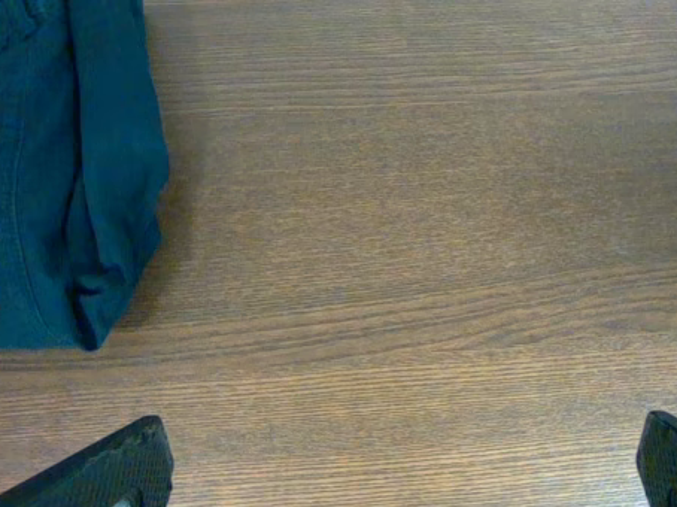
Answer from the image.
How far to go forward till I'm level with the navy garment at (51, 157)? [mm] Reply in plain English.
Along where the gripper points, the separation between its tips and the navy garment is 195 millimetres.
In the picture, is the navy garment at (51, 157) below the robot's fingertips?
No.
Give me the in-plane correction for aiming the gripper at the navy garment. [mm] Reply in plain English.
The sideways and vertical offset from the gripper's axis to the navy garment is 198 millimetres left and 11 millimetres up.
